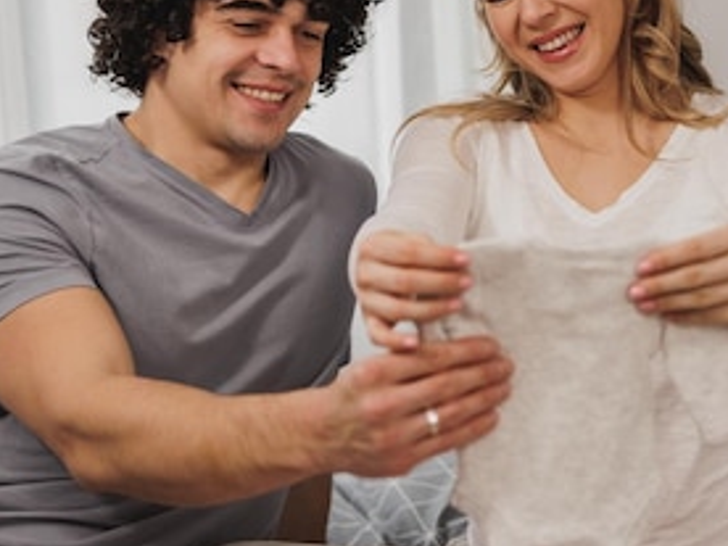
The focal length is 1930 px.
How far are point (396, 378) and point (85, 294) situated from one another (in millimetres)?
411

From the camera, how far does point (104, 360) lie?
71.2 inches

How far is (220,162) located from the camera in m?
2.02

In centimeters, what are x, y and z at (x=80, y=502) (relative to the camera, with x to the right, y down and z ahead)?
(-28, 23, 194)

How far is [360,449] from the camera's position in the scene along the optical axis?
1.62 metres

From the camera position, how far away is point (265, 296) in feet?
6.47

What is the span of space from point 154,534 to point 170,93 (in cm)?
46

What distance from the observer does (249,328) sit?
6.46 feet

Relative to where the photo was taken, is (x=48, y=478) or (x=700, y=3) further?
(x=700, y=3)

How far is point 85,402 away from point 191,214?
281 mm

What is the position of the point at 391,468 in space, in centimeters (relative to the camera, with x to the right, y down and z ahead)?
(2, 16, 163)

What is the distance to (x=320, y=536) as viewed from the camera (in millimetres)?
2244

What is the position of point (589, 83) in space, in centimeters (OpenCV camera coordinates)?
(24, -20, 201)

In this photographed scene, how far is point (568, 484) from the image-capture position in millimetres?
1683

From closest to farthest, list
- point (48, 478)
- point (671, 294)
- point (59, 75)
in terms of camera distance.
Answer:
1. point (671, 294)
2. point (48, 478)
3. point (59, 75)

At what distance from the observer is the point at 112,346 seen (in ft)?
6.00

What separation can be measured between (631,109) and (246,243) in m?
0.44

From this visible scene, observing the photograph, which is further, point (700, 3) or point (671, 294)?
point (700, 3)

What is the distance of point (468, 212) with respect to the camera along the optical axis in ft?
6.44

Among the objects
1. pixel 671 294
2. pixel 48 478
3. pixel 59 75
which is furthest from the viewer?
pixel 59 75

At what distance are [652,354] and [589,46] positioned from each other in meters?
0.45

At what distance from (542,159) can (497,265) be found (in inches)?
15.9
